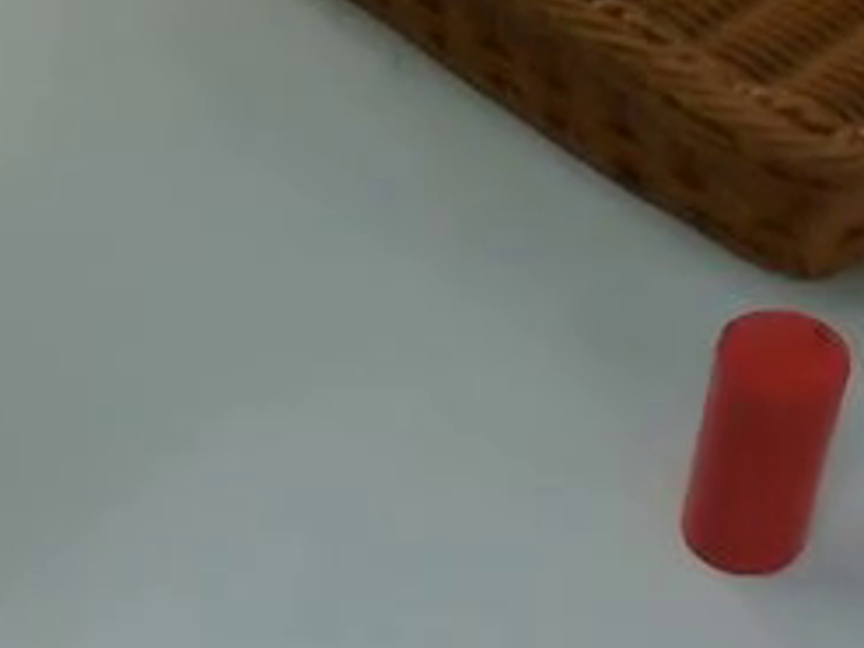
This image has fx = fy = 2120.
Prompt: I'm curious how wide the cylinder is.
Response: Looks like 2.7 cm.

